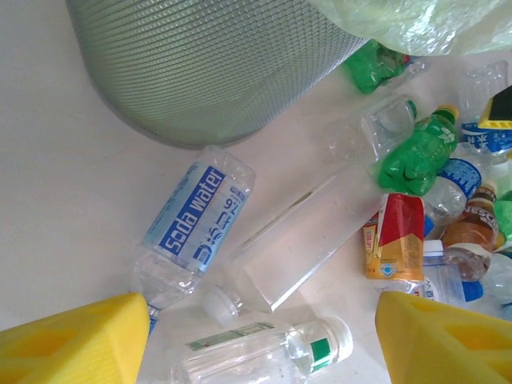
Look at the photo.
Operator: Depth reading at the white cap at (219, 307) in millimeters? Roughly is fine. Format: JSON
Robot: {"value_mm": 254}
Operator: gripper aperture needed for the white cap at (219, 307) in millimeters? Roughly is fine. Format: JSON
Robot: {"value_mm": 30}
